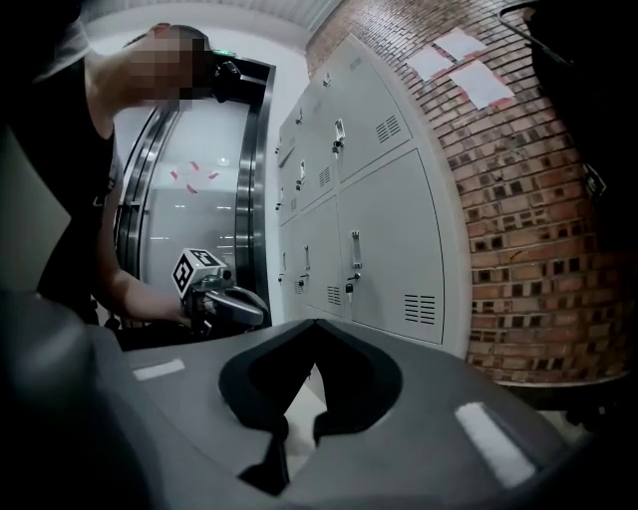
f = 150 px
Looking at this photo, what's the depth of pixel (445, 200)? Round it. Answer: 25 cm or so.
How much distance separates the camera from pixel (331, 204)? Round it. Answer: Estimated at 55 cm.
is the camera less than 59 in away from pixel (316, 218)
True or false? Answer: True.
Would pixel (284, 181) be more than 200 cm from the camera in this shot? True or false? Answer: False.
